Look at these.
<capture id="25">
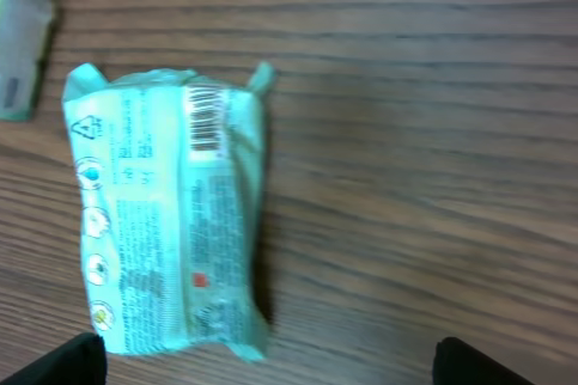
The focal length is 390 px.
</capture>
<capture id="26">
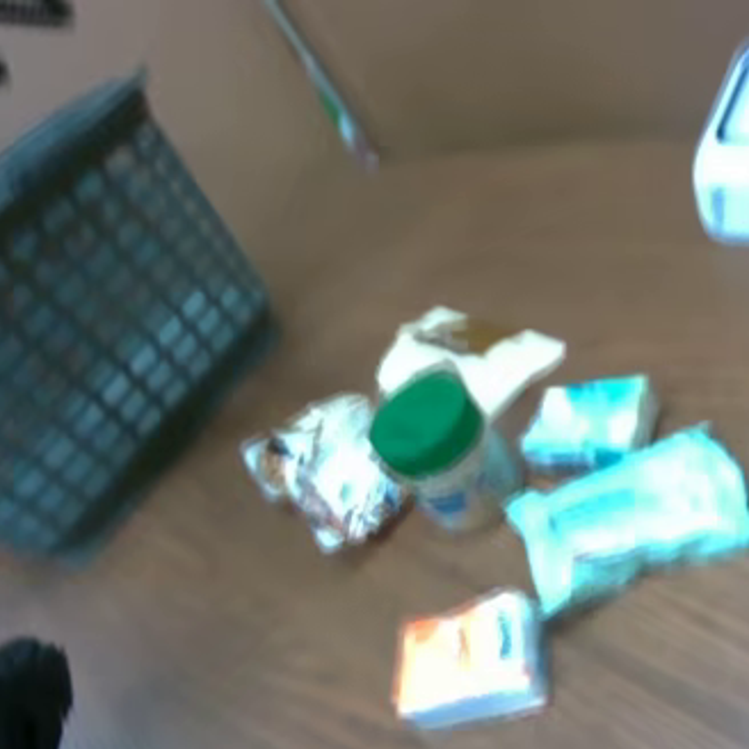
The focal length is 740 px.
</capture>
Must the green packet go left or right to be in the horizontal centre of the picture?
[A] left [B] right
A

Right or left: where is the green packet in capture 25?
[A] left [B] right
A

